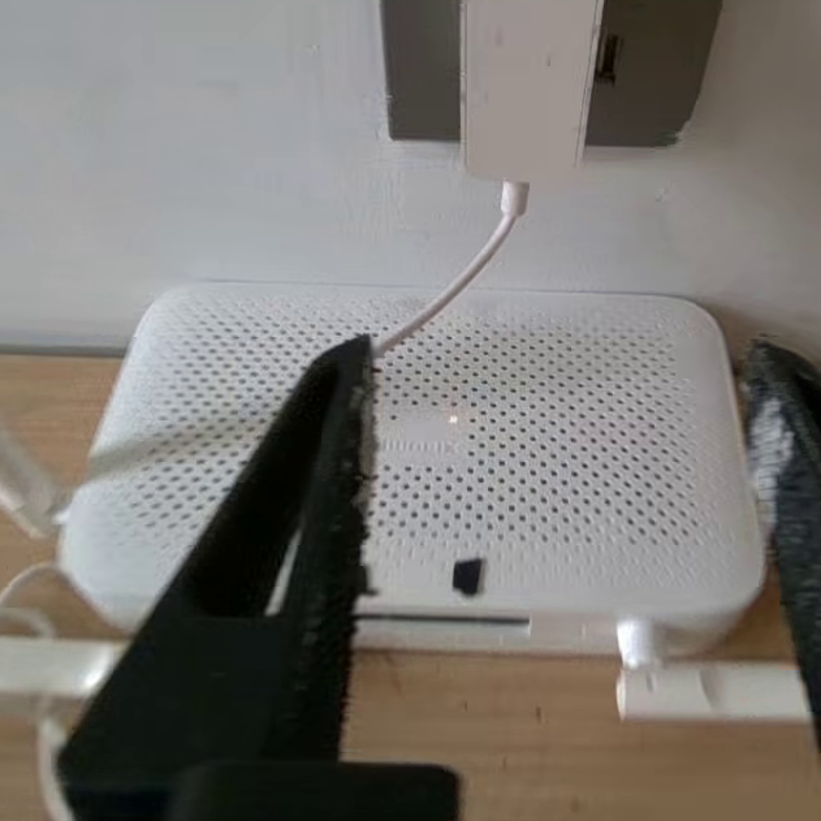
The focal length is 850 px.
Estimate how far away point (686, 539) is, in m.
0.26
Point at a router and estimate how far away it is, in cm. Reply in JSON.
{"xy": [553, 440], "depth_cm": 28.1}
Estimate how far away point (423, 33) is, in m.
0.22
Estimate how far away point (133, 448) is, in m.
0.28
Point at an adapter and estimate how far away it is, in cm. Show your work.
Pixel: (524, 43)
Edge pixels: (459, 52), (597, 52)
Span in pixels = 597 - 459 = 138 px
Physical span ≈ 3.0 cm
Distance from the camera = focal length * physical span / span in pixels = 850 * 3.0 / 138 = 18.5 cm
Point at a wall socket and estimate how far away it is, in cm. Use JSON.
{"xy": [662, 38], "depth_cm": 22.5}
